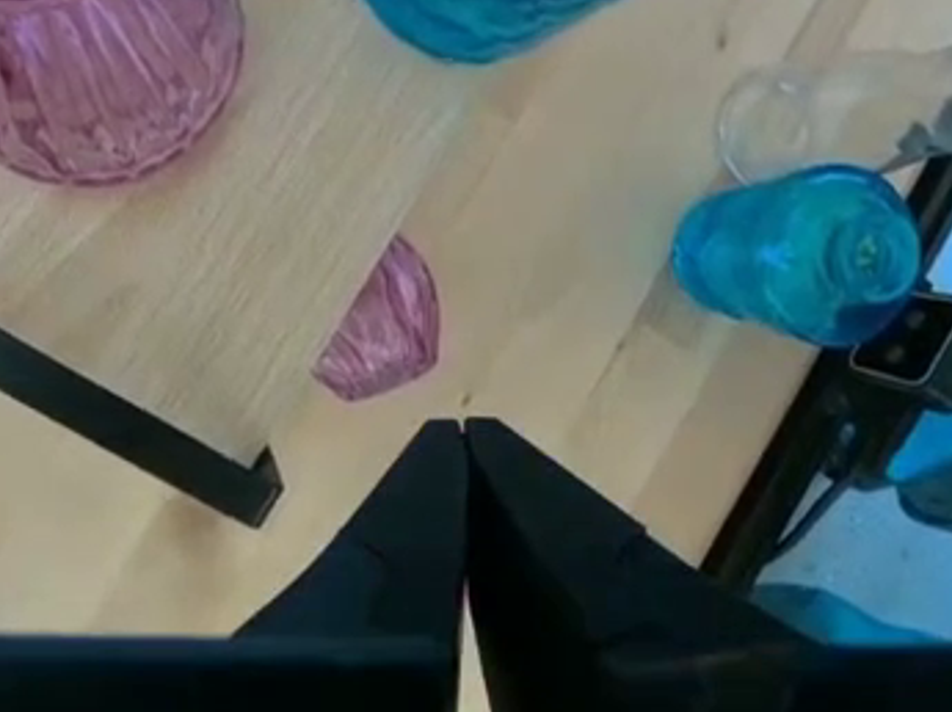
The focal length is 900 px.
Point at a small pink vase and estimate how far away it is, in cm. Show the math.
Location: (379, 327)
Opposite edges: (353, 399), (431, 271)
Size in pixels = sqrt((431 - 353)^2 + (399 - 271)^2) = 150 px
Actual size ≈ 5.7 cm
Distance = focal length * actual size / size in pixels = 900 * 5.7 / 150 = 34.2 cm
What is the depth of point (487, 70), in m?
0.232
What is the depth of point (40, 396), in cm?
18.6
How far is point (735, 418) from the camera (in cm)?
42.2
